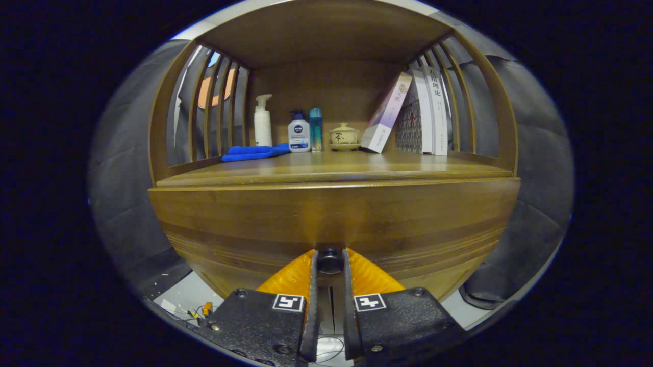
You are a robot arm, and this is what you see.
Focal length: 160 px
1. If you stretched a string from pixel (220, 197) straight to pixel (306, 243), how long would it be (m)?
0.105 m
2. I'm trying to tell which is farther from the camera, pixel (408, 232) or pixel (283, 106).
Pixel (283, 106)
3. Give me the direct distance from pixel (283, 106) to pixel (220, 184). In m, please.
0.382 m
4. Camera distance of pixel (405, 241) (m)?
0.155 m
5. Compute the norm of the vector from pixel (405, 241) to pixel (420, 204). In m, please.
0.050 m
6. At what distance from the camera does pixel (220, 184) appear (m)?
0.146 m
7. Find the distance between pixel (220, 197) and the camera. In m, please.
0.141 m
